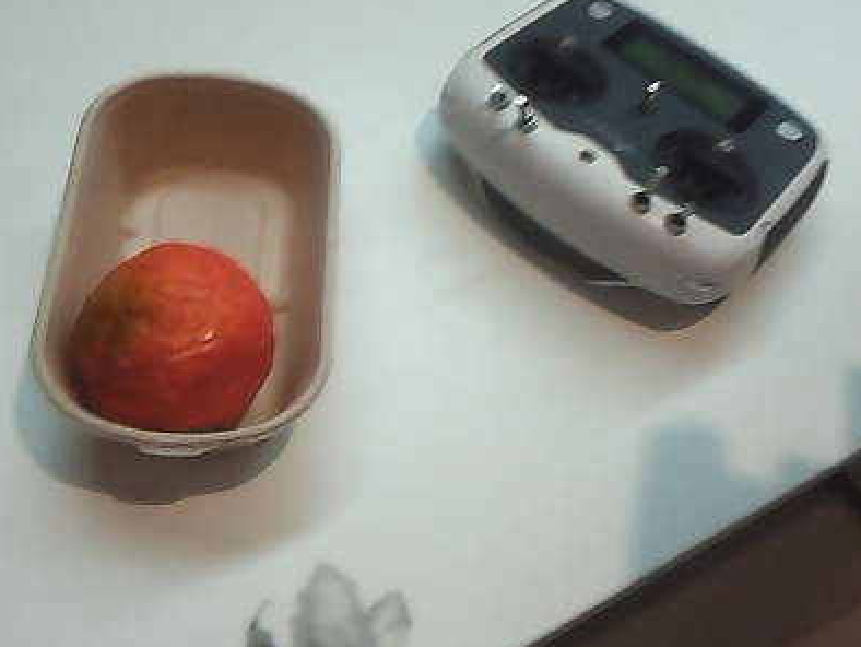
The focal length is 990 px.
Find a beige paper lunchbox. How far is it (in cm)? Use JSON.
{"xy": [223, 162], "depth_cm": 48.3}
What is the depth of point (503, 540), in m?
0.407
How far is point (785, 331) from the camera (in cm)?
49.2
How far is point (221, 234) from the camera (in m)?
0.470
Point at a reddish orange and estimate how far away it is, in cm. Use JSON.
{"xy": [175, 326], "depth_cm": 35.8}
